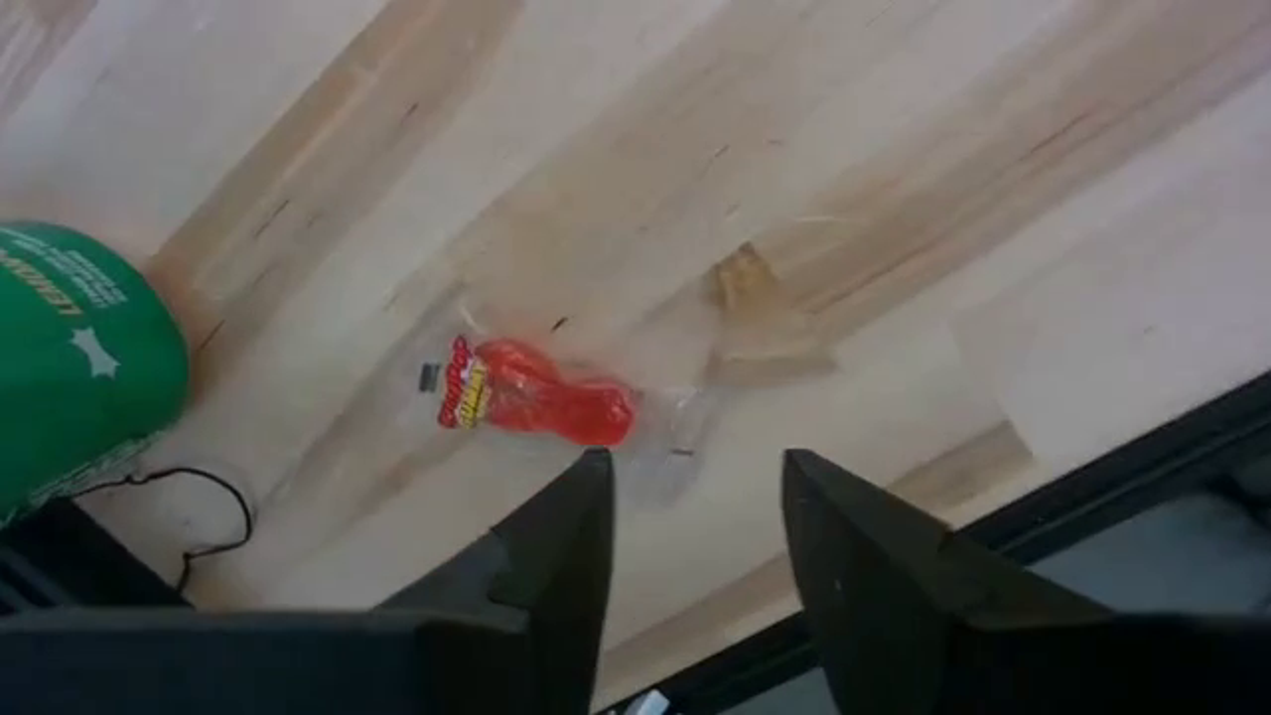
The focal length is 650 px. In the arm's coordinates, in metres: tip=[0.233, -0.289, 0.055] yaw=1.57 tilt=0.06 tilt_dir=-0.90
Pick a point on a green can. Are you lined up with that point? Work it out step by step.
Green can: at (78, 368)
Going straight down, the gripper lands at: (693, 354)
Gap right in the image ≈ -0.135 m
Gap up in the image ≈ 0.006 m, after correcting for the viewing angle (in raw pixels, the point is below the landing spot)
Image right, in the arm's axes = (cos(yaw), sin(yaw)) = (cos(1.57), sin(1.57)) = (0.001, 1.000)
Image up, in the arm's axes = (-sin(yaw), cos(yaw)) = (-1.000, 0.001)
Move = gap right × image right + gap up × image up = -0.135 × (0.001, 1.000) + 0.006 × (-1.000, 0.001) = (-0.006, -0.135) m
Goal = tip + move = (0.233, -0.289) + (-0.006, -0.135) = (0.227, -0.424) m
Length of the move = √((-0.006)² + (-0.135)²) = 0.135 m
Lined up (within 0.02 m)? 0.135 ≥ 0.02, so no
